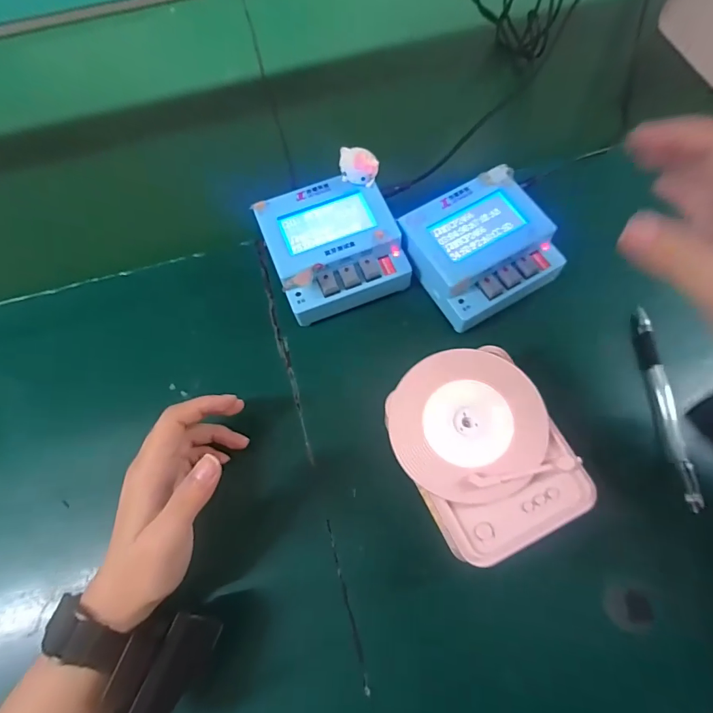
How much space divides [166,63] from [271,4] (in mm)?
306

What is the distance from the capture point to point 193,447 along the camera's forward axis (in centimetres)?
30.3

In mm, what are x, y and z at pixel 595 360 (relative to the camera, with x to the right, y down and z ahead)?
(203, 4, 336)

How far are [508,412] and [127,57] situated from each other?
0.884 metres

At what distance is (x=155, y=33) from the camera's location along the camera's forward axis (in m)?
0.750

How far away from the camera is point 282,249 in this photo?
0.332 m

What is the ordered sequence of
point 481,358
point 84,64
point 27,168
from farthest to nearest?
point 84,64, point 27,168, point 481,358

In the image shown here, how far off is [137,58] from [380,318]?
0.737 meters

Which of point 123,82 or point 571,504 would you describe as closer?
point 571,504

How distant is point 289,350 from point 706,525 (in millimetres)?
331

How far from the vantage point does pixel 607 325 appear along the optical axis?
0.337 metres

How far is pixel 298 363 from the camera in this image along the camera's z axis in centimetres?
35.4

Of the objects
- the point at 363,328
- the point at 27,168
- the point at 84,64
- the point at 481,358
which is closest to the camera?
the point at 481,358

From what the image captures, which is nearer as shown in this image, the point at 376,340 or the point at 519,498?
the point at 519,498

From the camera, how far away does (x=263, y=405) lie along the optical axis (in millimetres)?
333

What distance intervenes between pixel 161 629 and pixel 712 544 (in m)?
0.351

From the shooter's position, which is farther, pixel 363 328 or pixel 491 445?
pixel 363 328

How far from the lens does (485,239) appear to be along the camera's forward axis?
32.4cm

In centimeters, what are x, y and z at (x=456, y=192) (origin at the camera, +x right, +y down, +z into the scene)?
(8.3, -13.1, 33.9)

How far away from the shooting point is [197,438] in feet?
0.990

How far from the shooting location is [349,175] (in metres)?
0.338

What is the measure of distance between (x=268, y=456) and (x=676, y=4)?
64.2 cm

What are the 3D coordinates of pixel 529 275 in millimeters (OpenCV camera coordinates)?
(138, -63, 321)
